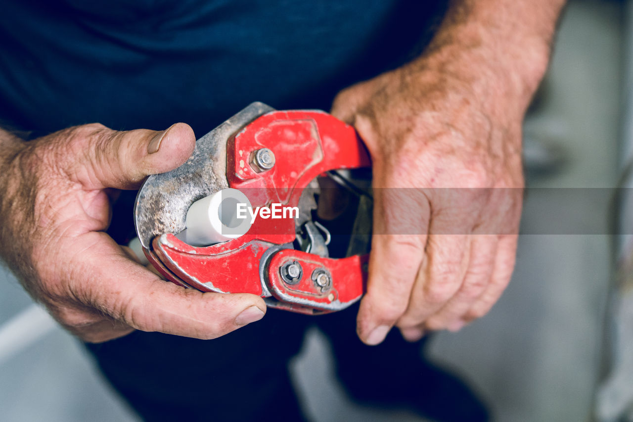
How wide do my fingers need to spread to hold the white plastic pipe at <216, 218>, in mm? Approximately 20 millimeters.
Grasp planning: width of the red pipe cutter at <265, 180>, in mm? 92 millimeters or so.
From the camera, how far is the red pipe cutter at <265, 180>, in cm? About 23.3 centimeters.
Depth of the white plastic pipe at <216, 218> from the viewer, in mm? Looks like 212 millimeters.
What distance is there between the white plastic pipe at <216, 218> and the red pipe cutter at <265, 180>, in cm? It comes to 3.2 centimeters.
